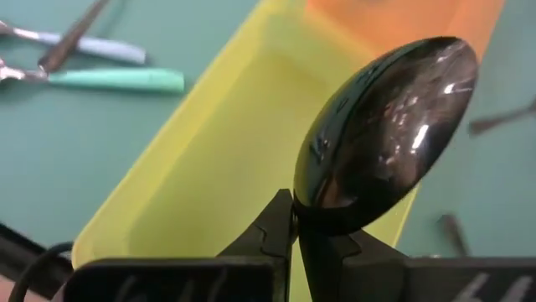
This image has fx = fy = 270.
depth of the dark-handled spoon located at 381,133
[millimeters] 64
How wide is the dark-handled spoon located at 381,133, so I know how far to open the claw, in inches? 1.3
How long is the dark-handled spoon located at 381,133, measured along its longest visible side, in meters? 0.062
